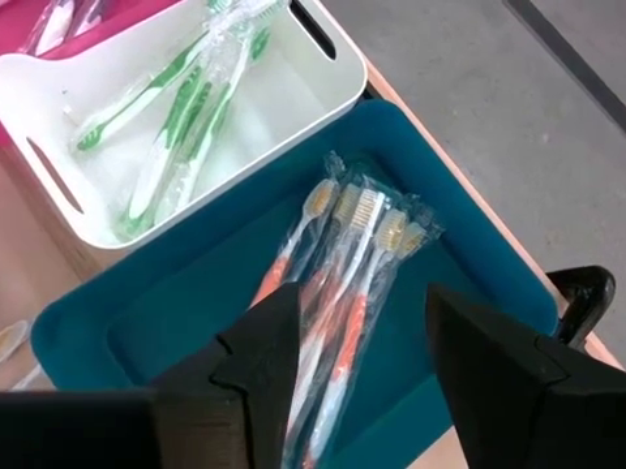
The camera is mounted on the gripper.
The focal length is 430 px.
Is the claw hovering to the left of the teal bin located at x=141, y=317? Yes or no?
Answer: no
To get to the teal bin located at x=141, y=317, must the white bin located at x=300, y=89 move right or left in the picture?
Answer: left
Going from the white bin located at x=300, y=89 to the toothbrush located at x=11, y=338, what are the camera-frame left/right, up/down and forward/back distances? (Unit: cm)
Answer: left by 19 centimetres, down by 18 centimetres, back by 6 centimetres
The gripper should line up with the teal bin located at x=141, y=317. Does that mean moving down or up in the image?
Answer: down
